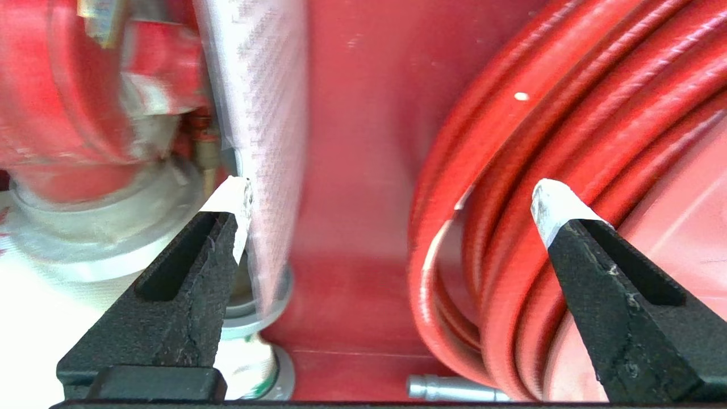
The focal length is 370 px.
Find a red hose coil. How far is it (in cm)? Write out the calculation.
Pixel: (584, 111)
Edge pixels: (460, 101), (629, 210)
Size in pixels = √((629 − 460)² + (210 − 101)²) = 201 px
Actual size ≈ 9.8 cm
Depth = focal length × actual size ÷ size in pixels = 370 × 9.8 ÷ 201 = 18.0 cm
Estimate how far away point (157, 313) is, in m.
0.073
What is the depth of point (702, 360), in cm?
6.5
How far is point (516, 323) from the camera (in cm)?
21.0
